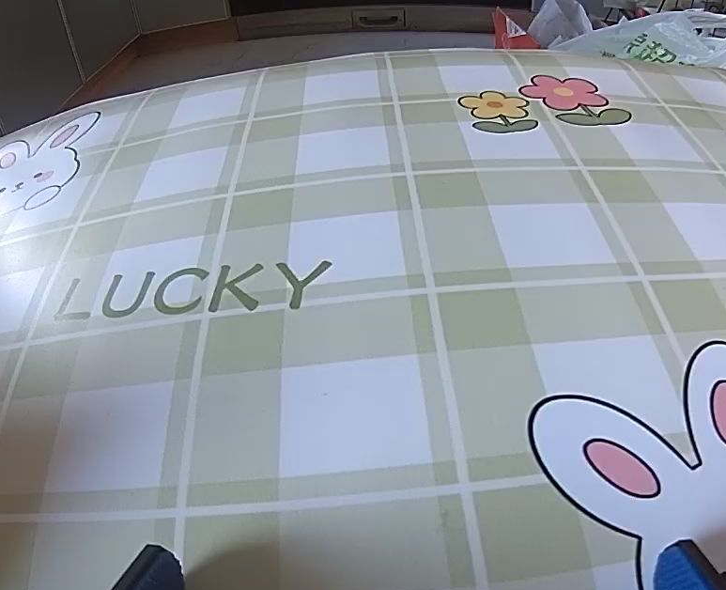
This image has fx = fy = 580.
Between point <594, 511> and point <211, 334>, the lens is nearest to point <594, 511>.
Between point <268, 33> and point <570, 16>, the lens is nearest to point <570, 16>.
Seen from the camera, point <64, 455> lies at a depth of 137 mm.
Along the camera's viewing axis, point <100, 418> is 144 mm out.
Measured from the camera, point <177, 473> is 130 mm away.
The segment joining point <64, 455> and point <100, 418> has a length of 15 mm.
